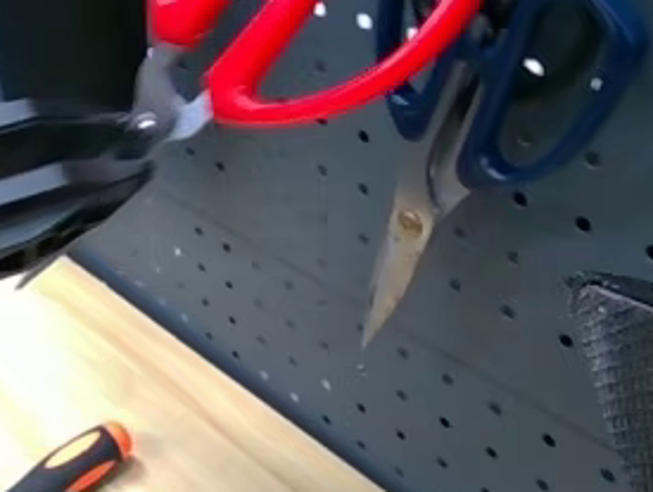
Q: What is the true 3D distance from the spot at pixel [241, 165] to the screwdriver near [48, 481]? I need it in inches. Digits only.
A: 7.1
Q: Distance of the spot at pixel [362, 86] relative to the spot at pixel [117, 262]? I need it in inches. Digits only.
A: 15.2
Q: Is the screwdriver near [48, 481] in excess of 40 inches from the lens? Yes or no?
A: no
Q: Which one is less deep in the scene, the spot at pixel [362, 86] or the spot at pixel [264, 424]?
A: spot at pixel [362, 86]
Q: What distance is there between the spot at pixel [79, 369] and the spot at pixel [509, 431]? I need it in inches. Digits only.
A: 10.8
